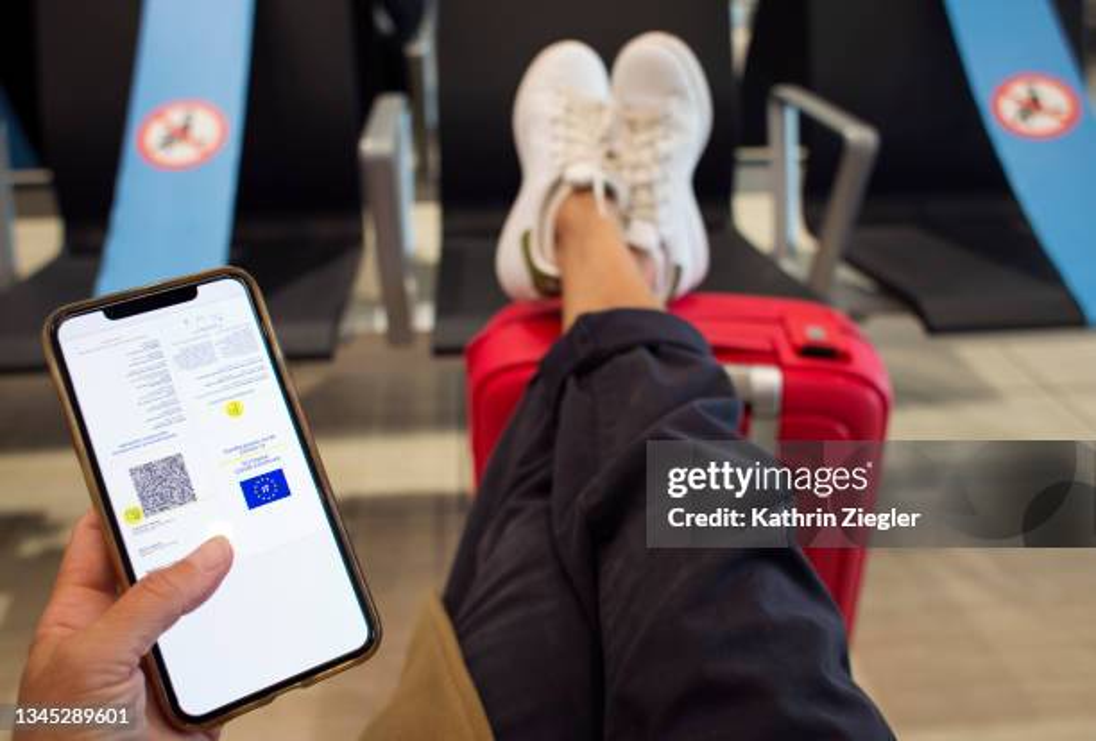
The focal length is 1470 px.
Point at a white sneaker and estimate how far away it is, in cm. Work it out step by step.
Pixel: (663, 154)
Opposite edges: (652, 33), (674, 296)
Apparent span = sqrt((674 - 652)^2 + (296 - 33)^2) = 264 px
Actual span ≈ 22.7 cm
Distance from the camera = focal length * actual span / apparent span = 1470 * 22.7 / 264 = 126.4 cm
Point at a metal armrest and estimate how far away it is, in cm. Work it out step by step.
Pixel: (389, 206)
Opposite edges: (382, 95), (400, 344)
Apparent span = sqrt((400 - 382)^2 + (344 - 95)^2) = 250 px
Actual span ≈ 21.1 cm
Distance from the camera = focal length * actual span / apparent span = 1470 * 21.1 / 250 = 124.1 cm
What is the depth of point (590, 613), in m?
0.835
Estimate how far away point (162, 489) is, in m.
0.715
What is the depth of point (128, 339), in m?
0.716
